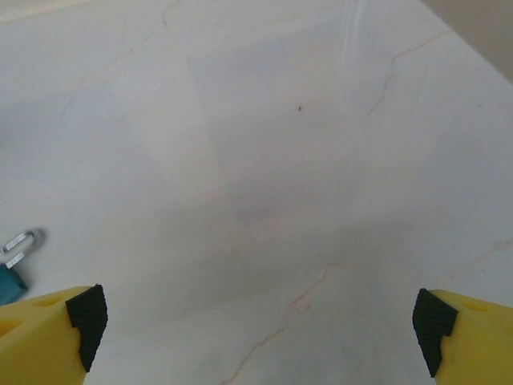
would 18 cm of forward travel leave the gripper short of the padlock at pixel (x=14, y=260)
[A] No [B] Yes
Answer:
[A]
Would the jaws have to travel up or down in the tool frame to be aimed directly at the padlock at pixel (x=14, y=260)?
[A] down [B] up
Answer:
[A]
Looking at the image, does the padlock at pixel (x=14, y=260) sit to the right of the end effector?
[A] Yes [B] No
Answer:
[B]
